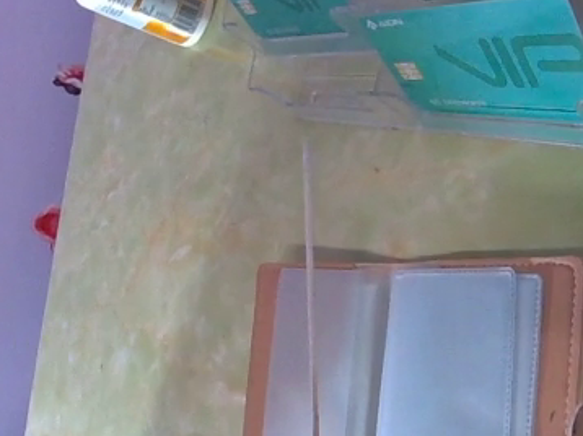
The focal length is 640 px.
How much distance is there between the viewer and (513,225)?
0.218 m

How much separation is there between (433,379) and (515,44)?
11.6 centimetres

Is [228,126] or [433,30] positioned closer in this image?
[433,30]

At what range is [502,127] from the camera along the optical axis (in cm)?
22.7

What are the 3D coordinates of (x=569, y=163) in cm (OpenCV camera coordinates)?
(9.0, -1.8, 20.5)

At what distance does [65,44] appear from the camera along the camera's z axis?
2.532 feet

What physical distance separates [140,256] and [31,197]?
1.070ft

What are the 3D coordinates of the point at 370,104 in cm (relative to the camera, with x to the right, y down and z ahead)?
(3.6, -5.1, 29.0)

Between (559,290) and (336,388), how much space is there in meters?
0.105

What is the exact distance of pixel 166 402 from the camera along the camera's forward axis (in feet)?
1.315

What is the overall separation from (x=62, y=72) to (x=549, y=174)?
68.1cm

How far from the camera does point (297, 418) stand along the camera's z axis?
272mm

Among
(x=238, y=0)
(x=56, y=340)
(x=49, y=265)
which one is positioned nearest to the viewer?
(x=238, y=0)

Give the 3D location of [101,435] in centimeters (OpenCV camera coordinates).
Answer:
(-14.4, 16.5, 47.5)

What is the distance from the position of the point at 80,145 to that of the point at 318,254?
429 mm

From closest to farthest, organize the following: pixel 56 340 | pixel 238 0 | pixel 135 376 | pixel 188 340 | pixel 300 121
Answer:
pixel 238 0 < pixel 300 121 < pixel 188 340 < pixel 135 376 < pixel 56 340

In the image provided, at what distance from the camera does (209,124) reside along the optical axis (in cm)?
42.4

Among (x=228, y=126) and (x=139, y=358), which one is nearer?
(x=228, y=126)

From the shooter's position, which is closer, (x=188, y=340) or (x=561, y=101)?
(x=561, y=101)

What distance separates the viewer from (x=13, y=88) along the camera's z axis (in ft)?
2.410

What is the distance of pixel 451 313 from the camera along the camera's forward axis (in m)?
0.223

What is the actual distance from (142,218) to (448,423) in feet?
1.075

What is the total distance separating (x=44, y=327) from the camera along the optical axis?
0.643m
